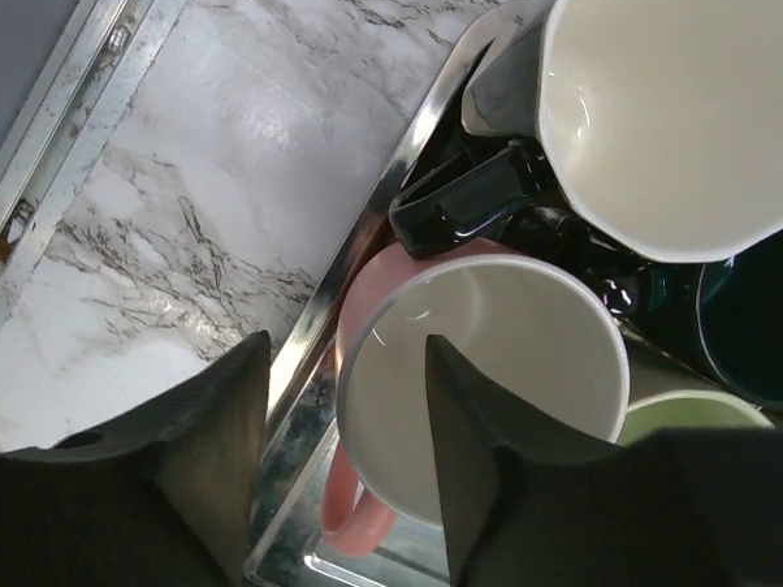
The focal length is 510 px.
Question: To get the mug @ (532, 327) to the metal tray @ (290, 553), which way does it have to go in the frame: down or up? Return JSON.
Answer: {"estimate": "down"}

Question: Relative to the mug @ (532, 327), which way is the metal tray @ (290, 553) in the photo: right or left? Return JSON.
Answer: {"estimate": "left"}

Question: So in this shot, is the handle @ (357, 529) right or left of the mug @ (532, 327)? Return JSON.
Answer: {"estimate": "left"}

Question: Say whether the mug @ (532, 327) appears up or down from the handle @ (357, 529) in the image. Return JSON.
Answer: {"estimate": "up"}

